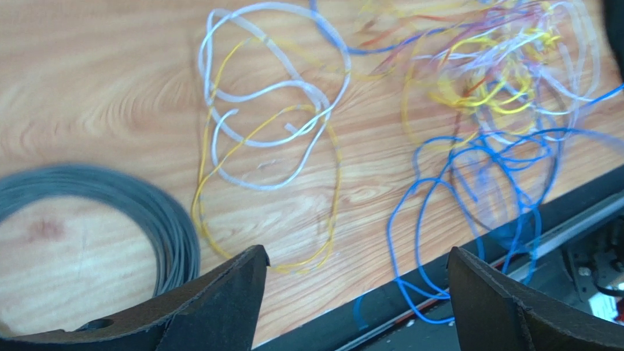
**Question:** Should the end effector go left or right so it's aligned with the grey coil at pixel (114, 199)?
A) right B) left
**Answer:** B) left

**Question:** Determine if the end effector, advanced 10 cm along its pointing direction, would still be short of the grey coil at pixel (114, 199).
A) Yes B) No
**Answer:** B) No

